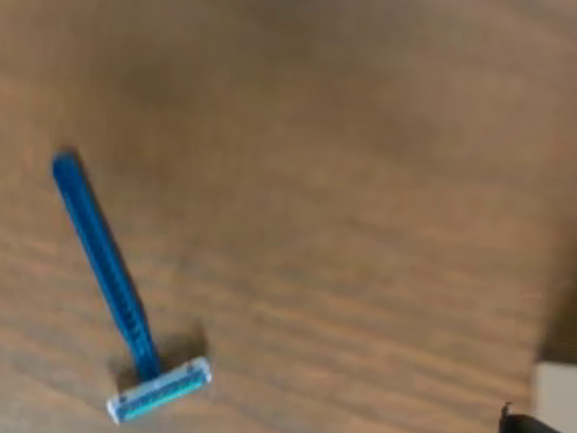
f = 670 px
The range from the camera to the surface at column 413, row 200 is thirty-two centimetres.
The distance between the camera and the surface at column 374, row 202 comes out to thirty-two centimetres.
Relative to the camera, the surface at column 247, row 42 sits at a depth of thirty-two centimetres.
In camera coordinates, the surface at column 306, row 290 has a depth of thirty centimetres.
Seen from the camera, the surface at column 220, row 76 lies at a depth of thirty-one centimetres.
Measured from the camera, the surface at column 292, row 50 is thirty-two centimetres away.
